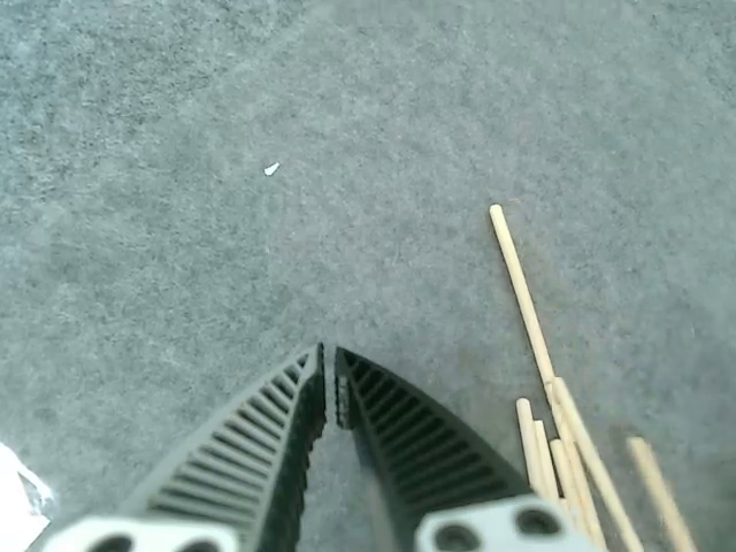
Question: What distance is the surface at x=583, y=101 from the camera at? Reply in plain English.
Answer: The surface at x=583, y=101 sits about 275 mm away.

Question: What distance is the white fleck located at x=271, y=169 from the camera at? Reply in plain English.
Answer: The white fleck located at x=271, y=169 sits about 216 mm away.

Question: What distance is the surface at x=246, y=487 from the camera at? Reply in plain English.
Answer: The surface at x=246, y=487 sits about 86 mm away.

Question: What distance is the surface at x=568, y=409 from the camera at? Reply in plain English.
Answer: The surface at x=568, y=409 sits about 225 mm away.

